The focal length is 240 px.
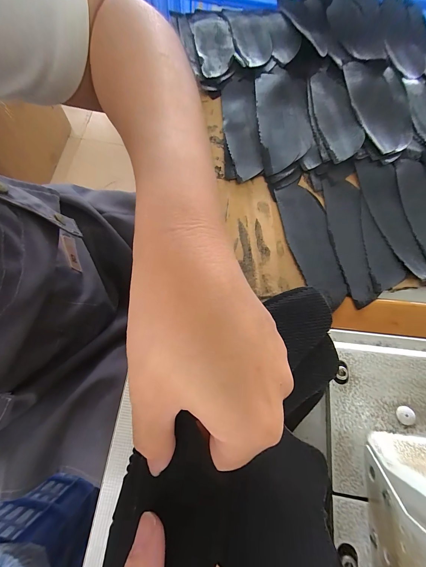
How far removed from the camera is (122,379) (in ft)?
1.070

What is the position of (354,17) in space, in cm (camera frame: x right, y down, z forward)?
(18.8, -35.4, 32.3)

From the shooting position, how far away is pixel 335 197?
25.2cm

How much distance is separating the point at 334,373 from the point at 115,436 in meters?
0.163

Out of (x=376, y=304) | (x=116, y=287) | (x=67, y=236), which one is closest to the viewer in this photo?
(x=376, y=304)

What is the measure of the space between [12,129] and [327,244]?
1.287 m

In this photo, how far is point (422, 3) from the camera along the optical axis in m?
0.338

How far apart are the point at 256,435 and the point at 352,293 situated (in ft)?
0.587

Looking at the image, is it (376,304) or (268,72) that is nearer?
(376,304)

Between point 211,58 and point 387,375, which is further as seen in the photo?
point 211,58

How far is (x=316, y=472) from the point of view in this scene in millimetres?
133

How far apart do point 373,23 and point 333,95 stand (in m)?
0.162

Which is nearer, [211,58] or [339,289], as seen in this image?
[339,289]

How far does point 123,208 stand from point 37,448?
0.356m

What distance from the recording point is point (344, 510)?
0.161m

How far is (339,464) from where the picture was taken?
0.557ft

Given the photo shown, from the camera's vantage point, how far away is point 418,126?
276 mm

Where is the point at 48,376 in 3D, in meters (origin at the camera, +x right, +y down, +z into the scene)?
(-0.210, 0.118, 0.307)

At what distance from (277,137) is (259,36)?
176 millimetres

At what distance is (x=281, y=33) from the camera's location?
0.307m

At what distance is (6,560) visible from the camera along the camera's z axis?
28.7 centimetres

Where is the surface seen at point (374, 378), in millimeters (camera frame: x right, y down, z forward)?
(121, 71, 184)

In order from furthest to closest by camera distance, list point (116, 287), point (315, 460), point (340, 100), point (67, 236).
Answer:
point (116, 287) → point (67, 236) → point (340, 100) → point (315, 460)
